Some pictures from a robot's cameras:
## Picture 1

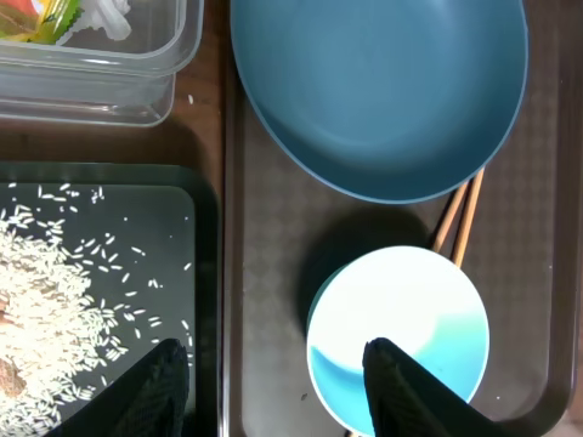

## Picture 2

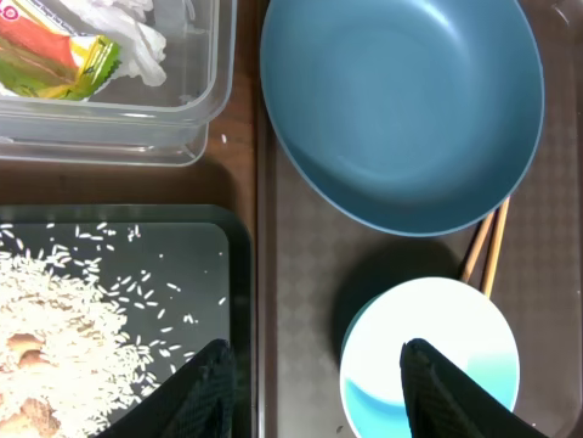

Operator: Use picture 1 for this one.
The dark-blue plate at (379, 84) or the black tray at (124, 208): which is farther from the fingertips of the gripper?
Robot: dark-blue plate
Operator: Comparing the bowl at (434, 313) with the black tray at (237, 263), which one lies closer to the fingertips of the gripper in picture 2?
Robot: black tray
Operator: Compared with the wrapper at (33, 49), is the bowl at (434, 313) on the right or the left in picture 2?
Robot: right
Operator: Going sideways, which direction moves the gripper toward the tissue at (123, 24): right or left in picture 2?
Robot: left
